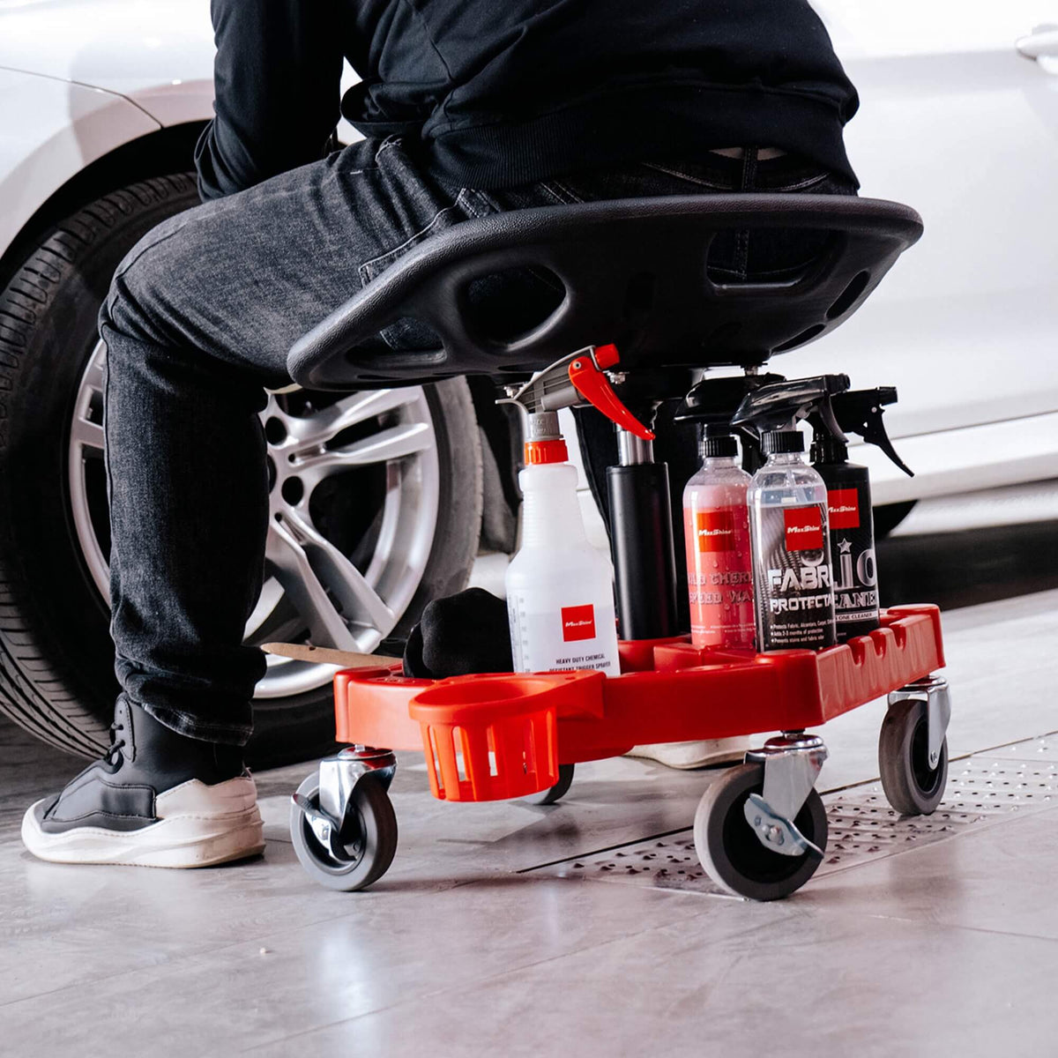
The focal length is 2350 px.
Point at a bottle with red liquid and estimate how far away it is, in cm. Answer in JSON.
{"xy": [719, 547], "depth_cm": 210.4}
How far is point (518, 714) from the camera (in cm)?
192.7
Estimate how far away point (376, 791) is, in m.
2.10
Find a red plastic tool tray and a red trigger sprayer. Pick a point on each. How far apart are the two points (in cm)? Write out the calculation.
Red plastic tool tray: at (622, 707), depth: about 198.2 cm
Red trigger sprayer: at (555, 529), depth: about 207.1 cm
Gap across the image: about 15.9 cm
Depth gap = 207.1 - 198.2 = 8.9 cm
Distance = sqrt(gap across the image^2 + depth gap^2) = sqrt(15.9^2 + 8.9^2) = 18.2 cm
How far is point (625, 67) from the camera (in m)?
1.93
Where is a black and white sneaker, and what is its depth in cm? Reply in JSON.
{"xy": [152, 803], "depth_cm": 224.0}
